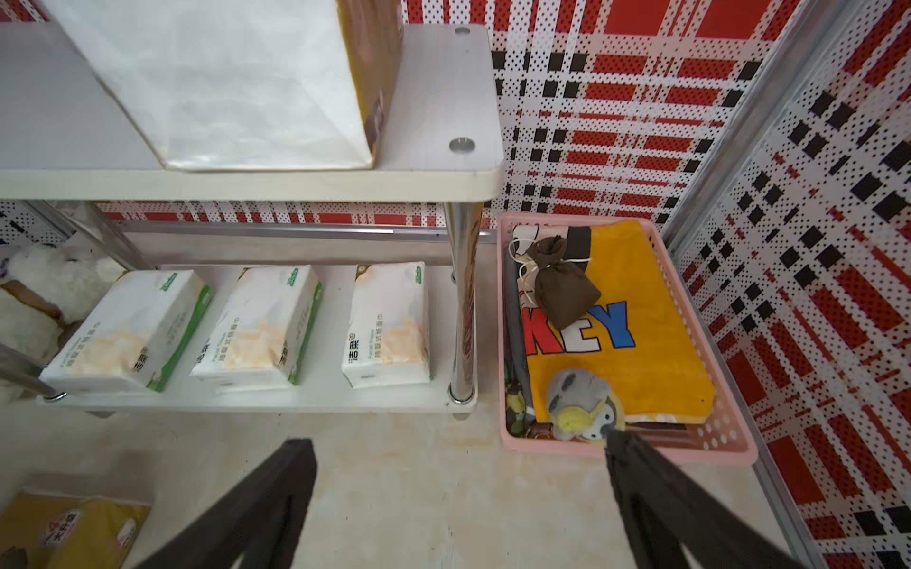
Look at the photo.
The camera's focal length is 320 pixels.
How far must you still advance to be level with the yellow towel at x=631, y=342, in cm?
Roughly 26.1 centimetres.

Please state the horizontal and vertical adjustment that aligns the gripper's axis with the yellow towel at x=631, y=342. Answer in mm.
212 millimetres right, 153 millimetres down.

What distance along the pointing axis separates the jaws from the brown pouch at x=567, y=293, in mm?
Roughly 298 millimetres.

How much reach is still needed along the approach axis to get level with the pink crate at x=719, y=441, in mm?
Roughly 185 millimetres.

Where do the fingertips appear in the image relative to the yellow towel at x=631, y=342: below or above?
Below.

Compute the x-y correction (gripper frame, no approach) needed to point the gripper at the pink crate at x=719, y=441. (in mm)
292 millimetres right, 224 millimetres down.

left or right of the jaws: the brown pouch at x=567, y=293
Right.

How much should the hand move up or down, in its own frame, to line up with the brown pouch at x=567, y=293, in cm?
10.9 centimetres down.

